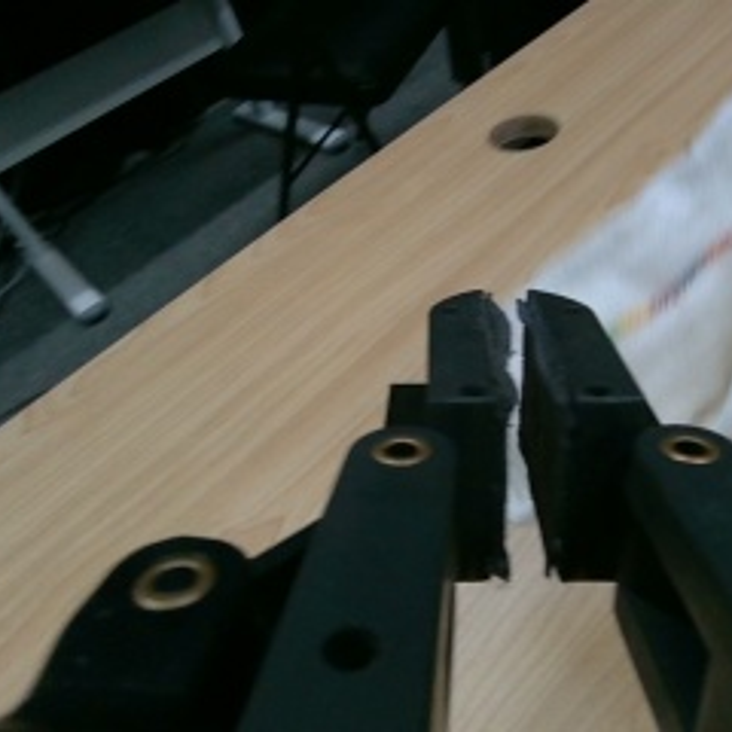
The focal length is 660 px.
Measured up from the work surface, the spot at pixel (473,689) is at 0.0cm.
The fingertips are 16.0cm off the work surface.
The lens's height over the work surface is 23.6cm.
